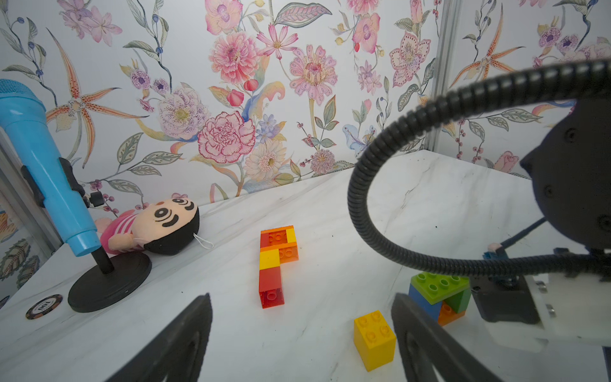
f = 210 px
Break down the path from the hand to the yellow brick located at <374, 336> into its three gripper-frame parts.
right: 2.9 in; down: 5.6 in; forward: 2.7 in

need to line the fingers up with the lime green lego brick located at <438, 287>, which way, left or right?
right

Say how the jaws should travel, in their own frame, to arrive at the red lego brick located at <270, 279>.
left: 1.8 in; down: 6.4 in; forward: 6.1 in

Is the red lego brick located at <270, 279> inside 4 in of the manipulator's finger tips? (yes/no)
no

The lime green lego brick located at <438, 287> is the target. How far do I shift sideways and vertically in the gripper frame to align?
right: 5.9 in; down: 4.4 in

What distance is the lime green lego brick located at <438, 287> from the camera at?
approx. 9.3 in

